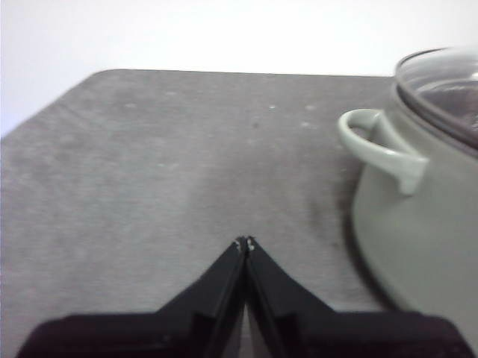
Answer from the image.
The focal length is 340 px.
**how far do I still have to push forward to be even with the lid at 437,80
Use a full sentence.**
The lid at 437,80 lies ahead of the gripper tips, along the gripper axis, by 18.8 cm.

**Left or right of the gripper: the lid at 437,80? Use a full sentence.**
In the photo, the lid at 437,80 is found to the right of the gripper.

